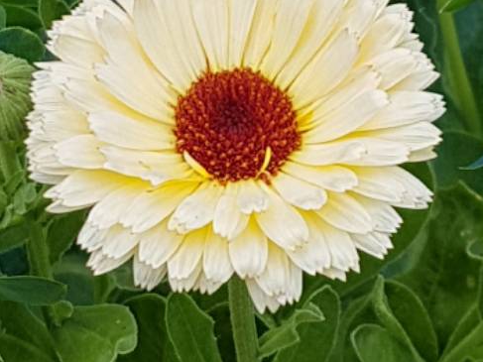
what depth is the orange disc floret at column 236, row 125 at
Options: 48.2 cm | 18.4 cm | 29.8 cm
29.8 cm
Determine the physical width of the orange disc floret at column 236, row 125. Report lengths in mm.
21 mm
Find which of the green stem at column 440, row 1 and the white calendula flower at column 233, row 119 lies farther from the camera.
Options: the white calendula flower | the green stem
the green stem
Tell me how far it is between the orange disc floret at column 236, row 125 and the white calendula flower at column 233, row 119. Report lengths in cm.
0.2 cm
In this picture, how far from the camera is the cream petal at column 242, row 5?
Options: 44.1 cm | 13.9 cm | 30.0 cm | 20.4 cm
30.0 cm
